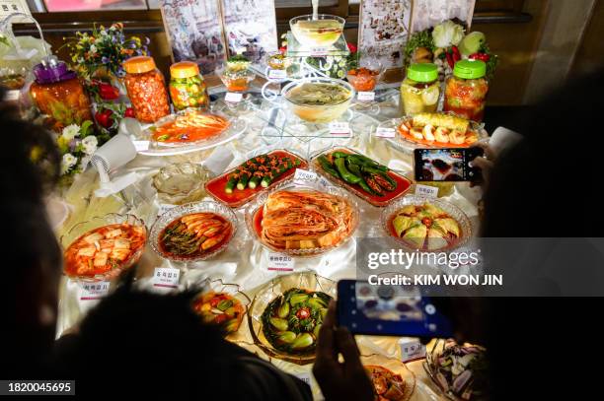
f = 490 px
The camera is separated from the glass bowl of kimchi @ column 302, row 220 by 1.11 meters.
The distance between the camera and the floral arrangement @ column 106, row 72 comes out to 1.69 meters.
Between the spot at pixel column 14, row 213 and the bouquet of flower @ column 449, row 47, the one more in the foreground is the spot at pixel column 14, row 213.
Between the spot at pixel column 431, row 168 and the spot at pixel column 138, row 81, the lens is nearest to the spot at pixel column 431, row 168.
